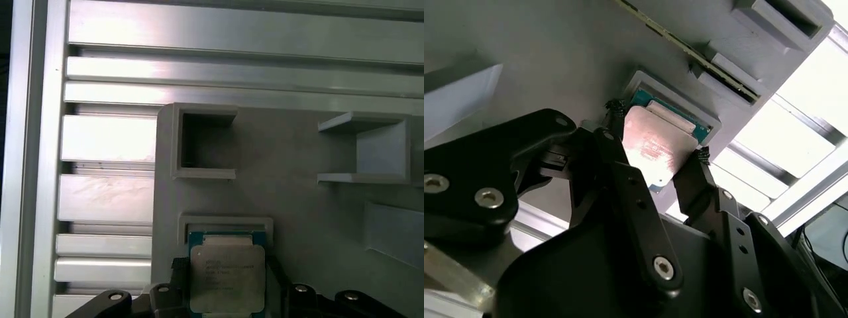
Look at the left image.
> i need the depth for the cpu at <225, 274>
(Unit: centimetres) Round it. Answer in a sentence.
From the viewpoint of this photo, the cpu at <225, 274> is 15 centimetres away.
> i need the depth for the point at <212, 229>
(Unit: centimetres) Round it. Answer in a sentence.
From the viewpoint of this photo, the point at <212, 229> is 16 centimetres away.
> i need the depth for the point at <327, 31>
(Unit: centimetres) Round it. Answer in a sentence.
From the viewpoint of this photo, the point at <327, 31> is 19 centimetres away.
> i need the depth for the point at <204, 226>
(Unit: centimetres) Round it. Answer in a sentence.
From the viewpoint of this photo, the point at <204, 226> is 16 centimetres away.
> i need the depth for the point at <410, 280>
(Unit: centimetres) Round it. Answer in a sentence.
From the viewpoint of this photo, the point at <410, 280> is 18 centimetres away.
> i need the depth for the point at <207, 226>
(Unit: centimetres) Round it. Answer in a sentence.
From the viewpoint of this photo, the point at <207, 226> is 16 centimetres away.
